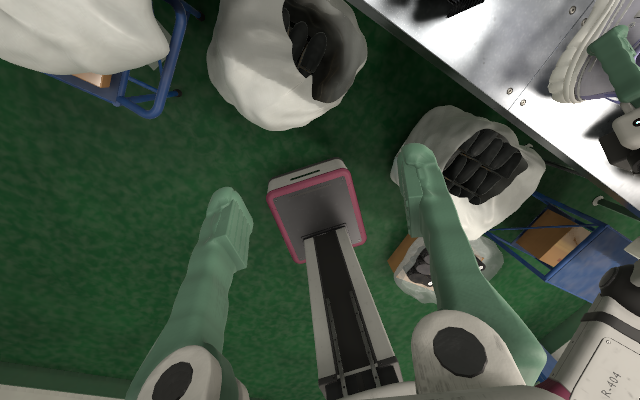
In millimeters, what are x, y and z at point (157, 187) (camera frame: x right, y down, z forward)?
(-803, -62, 1234)

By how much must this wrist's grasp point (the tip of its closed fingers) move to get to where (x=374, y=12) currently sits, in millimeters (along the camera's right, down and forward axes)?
(78, -262, 220)

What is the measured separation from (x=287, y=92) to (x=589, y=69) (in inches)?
24.66

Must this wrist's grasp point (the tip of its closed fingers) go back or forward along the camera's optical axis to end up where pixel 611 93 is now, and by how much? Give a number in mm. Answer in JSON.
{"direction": "forward", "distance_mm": 149}

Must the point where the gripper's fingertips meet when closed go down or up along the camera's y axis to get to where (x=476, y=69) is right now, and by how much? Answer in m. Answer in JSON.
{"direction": "up", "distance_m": 0.202}

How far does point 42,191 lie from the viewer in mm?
1176

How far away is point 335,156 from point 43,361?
2.339 m

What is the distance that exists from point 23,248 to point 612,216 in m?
3.545

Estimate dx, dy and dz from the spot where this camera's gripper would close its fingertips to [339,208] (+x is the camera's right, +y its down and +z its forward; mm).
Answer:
(89, 44, 996)

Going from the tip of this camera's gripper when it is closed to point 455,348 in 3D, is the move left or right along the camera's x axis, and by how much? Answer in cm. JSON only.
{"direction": "right", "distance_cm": 2.7}

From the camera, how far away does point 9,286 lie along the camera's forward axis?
1.378 meters

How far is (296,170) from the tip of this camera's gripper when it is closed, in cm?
107.5

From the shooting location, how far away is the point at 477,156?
105.3 cm

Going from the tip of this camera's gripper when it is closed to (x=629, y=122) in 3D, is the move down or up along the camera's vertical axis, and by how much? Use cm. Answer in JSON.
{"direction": "up", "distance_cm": 6.8}

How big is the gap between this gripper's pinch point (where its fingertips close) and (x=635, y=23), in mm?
396

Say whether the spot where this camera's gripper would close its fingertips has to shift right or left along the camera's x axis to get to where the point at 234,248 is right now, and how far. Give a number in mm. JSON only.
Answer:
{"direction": "left", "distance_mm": 37}

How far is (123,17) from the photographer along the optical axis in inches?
18.39

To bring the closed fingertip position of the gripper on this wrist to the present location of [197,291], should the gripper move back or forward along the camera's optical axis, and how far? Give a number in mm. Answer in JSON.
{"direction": "back", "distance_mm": 51}

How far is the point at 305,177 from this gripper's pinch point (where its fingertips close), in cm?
96.6

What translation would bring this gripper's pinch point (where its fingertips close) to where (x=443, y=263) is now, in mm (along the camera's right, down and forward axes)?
(35, 23, -66)
